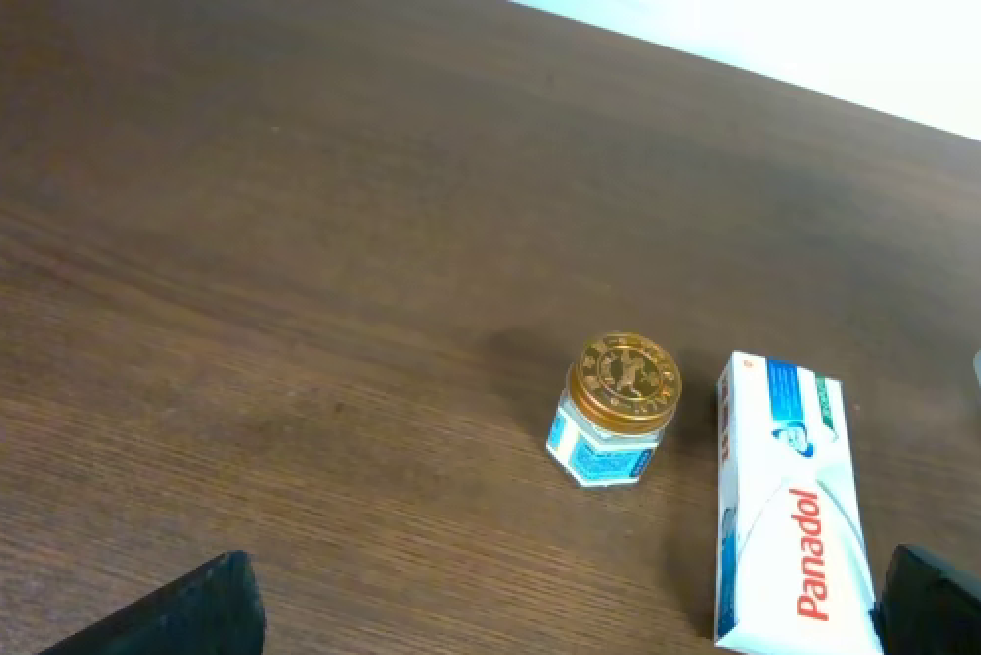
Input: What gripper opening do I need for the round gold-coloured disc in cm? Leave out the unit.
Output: 3.7
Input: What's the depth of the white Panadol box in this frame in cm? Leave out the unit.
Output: 21.6
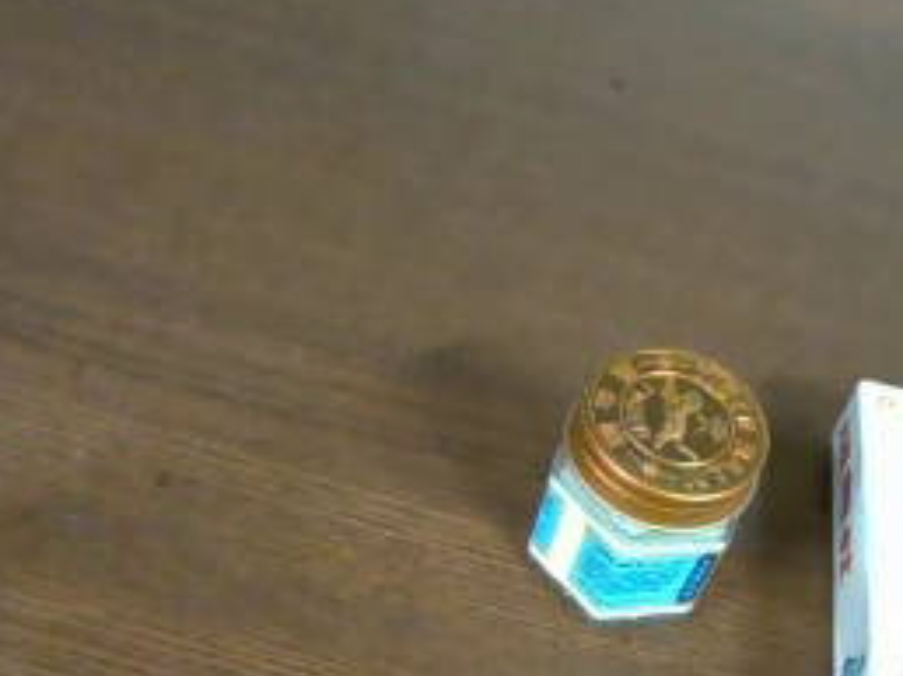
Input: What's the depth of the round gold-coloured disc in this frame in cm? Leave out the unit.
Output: 22.4
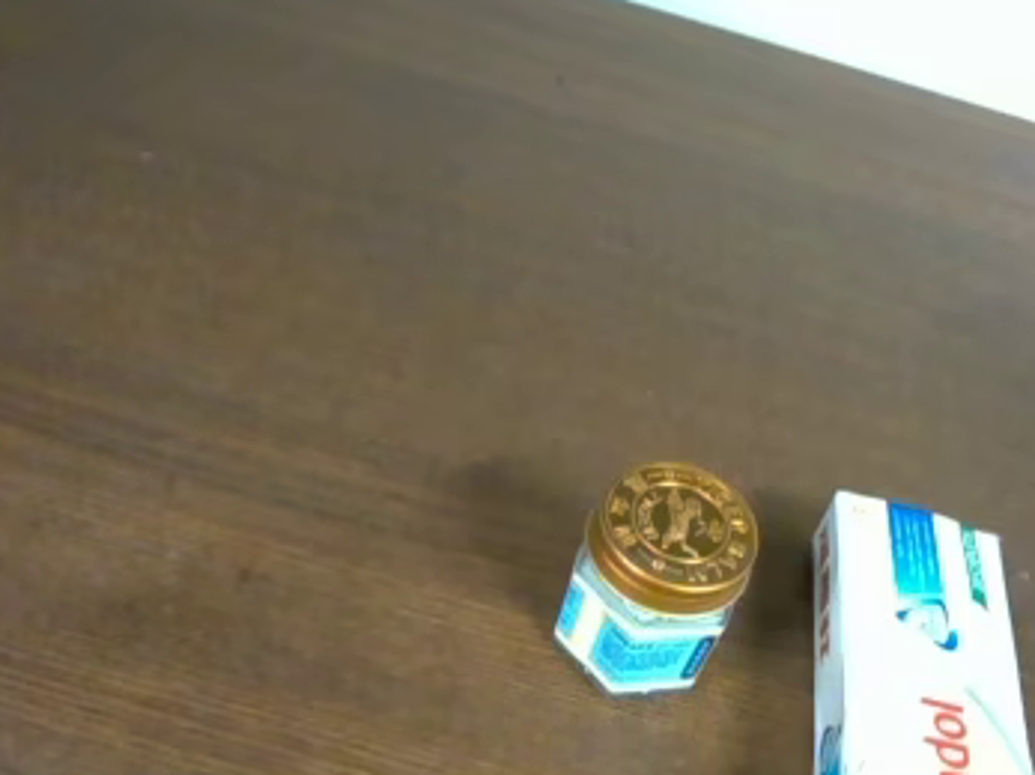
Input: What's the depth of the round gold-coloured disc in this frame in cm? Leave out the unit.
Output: 22.4
